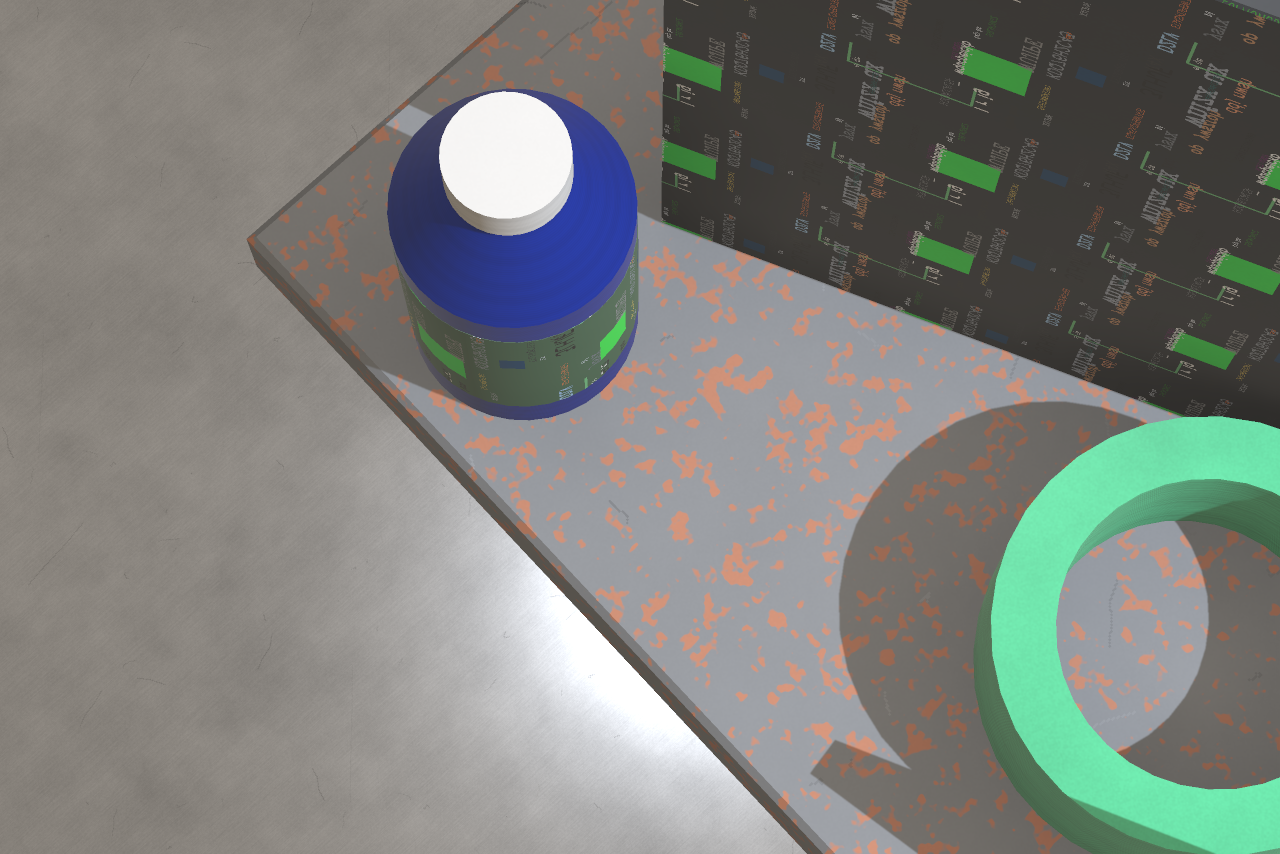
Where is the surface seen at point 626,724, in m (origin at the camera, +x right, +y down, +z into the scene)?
(-0.006, 0.131, 1.564)

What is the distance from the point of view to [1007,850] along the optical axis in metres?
0.891

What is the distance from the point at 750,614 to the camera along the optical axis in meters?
0.906

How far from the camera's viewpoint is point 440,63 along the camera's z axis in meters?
1.637

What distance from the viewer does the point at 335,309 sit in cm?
92.5

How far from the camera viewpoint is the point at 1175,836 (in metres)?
0.844

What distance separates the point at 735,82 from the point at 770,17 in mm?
49

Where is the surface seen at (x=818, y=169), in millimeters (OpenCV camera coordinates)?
(42, -61, 839)

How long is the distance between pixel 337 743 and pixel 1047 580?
0.748m

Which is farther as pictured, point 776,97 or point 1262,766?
point 1262,766

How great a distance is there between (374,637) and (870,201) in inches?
29.94

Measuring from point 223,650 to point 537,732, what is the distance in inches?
5.66

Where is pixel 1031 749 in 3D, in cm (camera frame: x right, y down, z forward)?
(9.3, 7.7, 84.9)

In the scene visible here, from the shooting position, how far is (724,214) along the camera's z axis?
902 mm

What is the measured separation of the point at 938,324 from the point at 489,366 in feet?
0.416

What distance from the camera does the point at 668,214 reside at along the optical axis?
0.920 m

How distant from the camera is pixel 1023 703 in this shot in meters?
0.851

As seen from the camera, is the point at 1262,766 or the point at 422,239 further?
the point at 1262,766

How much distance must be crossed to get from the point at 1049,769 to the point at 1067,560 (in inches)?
2.01

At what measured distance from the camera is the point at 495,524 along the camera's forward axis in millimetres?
1585
